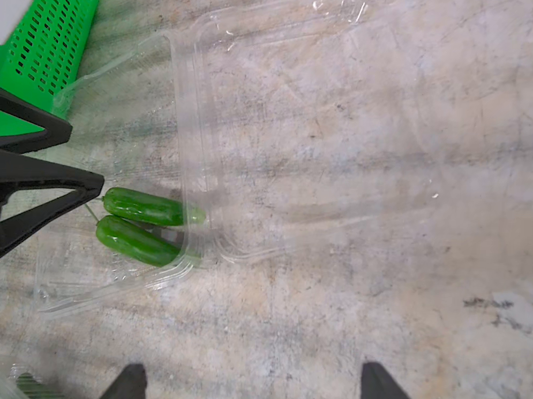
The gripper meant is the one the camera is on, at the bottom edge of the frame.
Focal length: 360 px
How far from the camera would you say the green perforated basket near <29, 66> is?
328 millimeters.
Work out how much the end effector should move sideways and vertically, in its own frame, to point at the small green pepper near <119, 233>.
98 millimeters to the left, then 58 millimeters down.
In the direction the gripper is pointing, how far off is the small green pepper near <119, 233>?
156 millimeters.
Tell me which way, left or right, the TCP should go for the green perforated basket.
Left.
